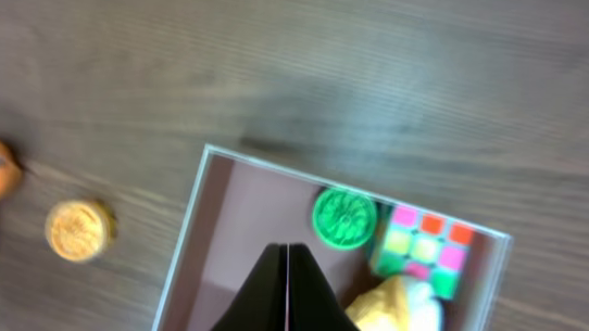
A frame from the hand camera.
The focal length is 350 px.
The horizontal direction the colour cube located at <420, 249> must move in the image to reach the small yellow ridged disc is left.
The side of the image the small yellow ridged disc must move toward to reach the green finned wheel toy is the right.
